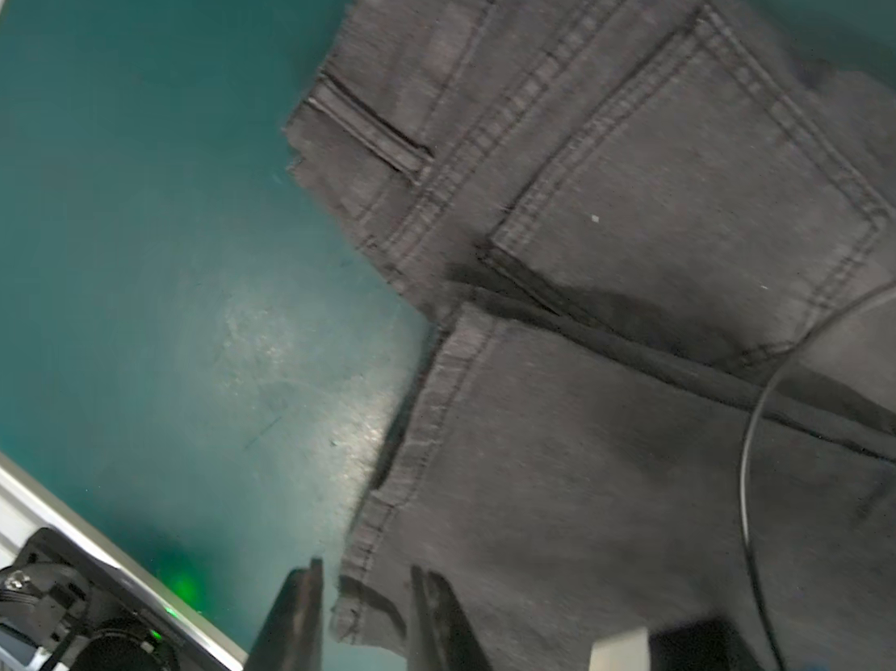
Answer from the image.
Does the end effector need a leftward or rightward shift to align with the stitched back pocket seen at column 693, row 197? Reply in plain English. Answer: In the photo, the stitched back pocket seen at column 693, row 197 is found to the right of the gripper.
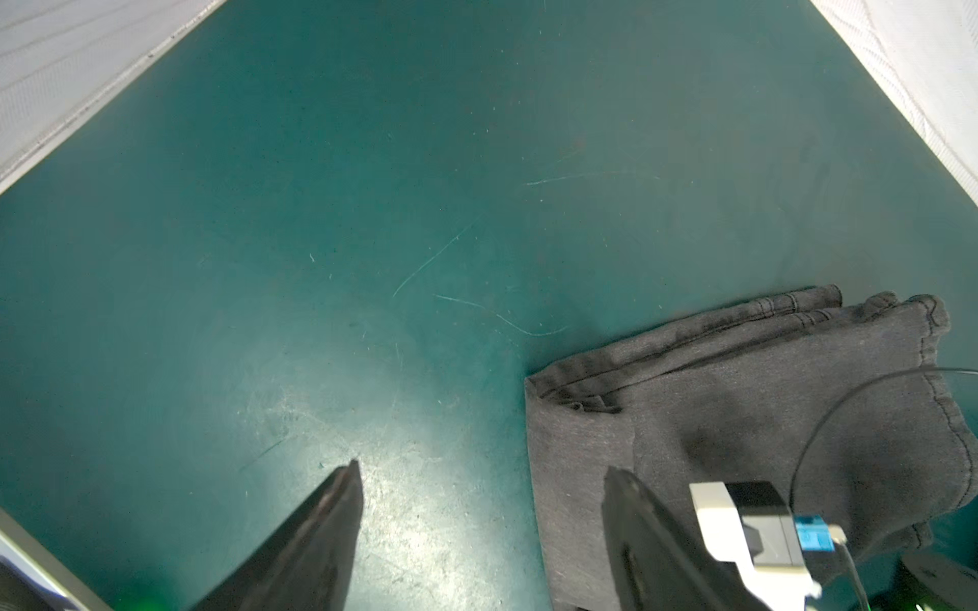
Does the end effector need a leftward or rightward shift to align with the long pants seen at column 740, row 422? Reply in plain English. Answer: In the photo, the long pants seen at column 740, row 422 is found to the right of the gripper.
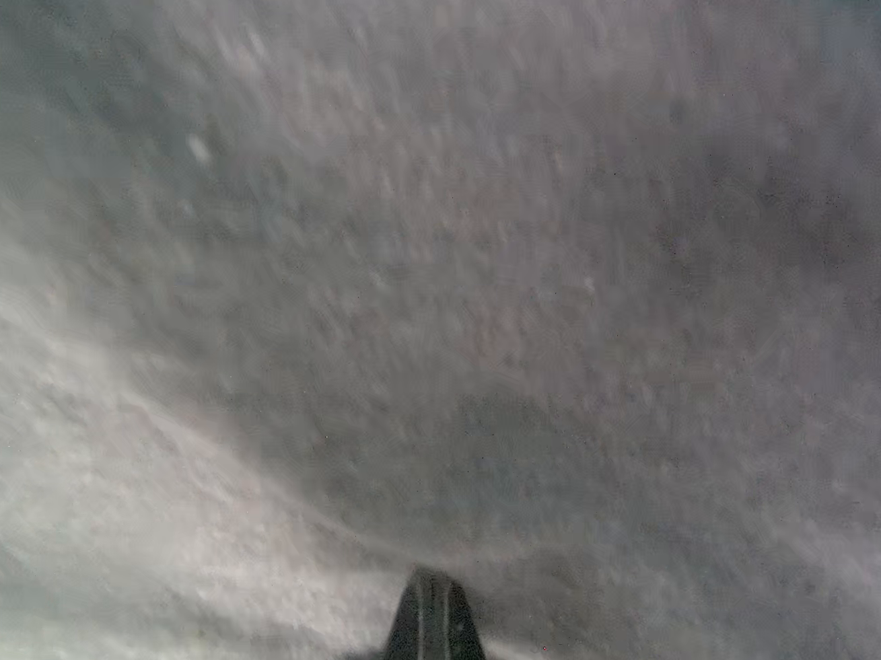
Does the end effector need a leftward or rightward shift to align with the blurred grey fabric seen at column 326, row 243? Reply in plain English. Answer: In the photo, the blurred grey fabric seen at column 326, row 243 is found to the left of the gripper.
